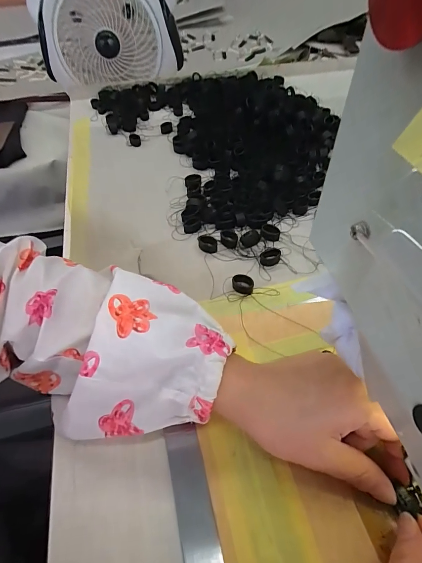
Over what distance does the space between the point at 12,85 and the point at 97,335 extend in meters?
0.94

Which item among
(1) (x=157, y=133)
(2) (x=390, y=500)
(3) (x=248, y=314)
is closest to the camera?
(2) (x=390, y=500)

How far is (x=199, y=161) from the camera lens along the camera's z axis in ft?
1.41

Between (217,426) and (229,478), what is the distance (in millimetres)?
32

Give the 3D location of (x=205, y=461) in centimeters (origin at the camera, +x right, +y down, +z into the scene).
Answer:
(-0.3, 12.1, 22.3)

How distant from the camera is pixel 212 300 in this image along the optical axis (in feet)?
0.98

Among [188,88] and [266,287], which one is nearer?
[266,287]

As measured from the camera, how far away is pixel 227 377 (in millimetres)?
205

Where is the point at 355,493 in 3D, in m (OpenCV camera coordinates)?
(0.089, 0.131, 0.205)

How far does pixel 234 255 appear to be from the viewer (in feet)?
1.10

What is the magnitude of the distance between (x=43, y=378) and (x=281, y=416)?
0.17m

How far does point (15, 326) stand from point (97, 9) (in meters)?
0.59

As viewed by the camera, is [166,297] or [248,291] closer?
[166,297]

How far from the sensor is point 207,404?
0.20 m

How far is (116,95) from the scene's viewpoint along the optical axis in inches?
22.01

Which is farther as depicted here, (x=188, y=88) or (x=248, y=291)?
(x=188, y=88)

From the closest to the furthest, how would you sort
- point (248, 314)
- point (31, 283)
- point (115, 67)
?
point (31, 283) < point (248, 314) < point (115, 67)

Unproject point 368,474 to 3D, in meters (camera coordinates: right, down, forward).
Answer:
(0.092, 0.113, 0.193)

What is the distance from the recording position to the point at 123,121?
506 mm

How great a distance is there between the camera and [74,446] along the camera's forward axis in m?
0.23

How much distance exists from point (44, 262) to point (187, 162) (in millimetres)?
265

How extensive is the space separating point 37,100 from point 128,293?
76.2cm

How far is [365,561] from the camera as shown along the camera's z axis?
189 mm
